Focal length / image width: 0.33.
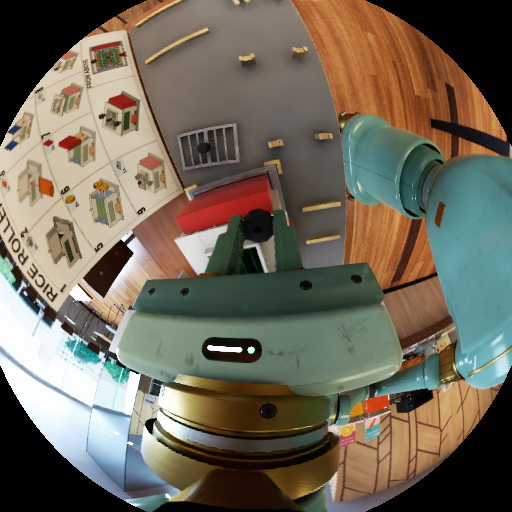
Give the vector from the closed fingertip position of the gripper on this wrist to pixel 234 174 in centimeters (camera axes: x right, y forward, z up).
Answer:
(-3.6, 8.7, 9.5)

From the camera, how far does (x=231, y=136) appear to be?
7.92 inches

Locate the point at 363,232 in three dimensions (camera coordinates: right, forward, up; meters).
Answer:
(0.815, 1.083, 0.178)

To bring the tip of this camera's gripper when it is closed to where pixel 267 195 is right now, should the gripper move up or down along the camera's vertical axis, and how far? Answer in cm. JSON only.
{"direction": "up", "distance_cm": 3.3}

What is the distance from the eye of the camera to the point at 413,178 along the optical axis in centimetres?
30.1

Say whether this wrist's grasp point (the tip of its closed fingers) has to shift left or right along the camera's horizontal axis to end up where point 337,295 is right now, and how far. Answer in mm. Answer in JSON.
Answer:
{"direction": "right", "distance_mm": 26}

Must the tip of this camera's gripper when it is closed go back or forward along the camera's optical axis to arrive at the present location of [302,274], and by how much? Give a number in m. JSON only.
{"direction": "back", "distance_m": 0.086}

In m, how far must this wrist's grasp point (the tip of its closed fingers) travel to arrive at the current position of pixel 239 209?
0.04

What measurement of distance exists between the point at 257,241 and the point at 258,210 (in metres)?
0.03

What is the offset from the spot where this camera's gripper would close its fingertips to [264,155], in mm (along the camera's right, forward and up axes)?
(10, 70, 119)

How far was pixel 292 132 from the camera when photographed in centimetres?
19.2

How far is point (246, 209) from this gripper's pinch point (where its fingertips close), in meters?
0.04

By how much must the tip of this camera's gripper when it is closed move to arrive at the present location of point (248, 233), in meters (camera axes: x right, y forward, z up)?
(-0.009, -0.007, -0.012)

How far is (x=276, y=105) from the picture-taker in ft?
0.55

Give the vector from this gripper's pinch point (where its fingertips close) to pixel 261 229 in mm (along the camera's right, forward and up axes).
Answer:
(2, -6, -8)

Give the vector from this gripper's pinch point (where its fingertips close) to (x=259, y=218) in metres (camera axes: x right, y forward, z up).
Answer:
(0.000, -0.017, -0.001)

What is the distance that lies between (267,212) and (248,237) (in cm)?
2.7

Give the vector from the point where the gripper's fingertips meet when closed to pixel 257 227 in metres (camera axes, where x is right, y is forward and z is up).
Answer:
(-0.001, -0.001, -0.006)

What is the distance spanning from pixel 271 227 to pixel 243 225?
23 mm

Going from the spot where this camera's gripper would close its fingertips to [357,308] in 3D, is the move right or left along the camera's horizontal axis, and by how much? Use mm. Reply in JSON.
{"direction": "right", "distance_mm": 32}
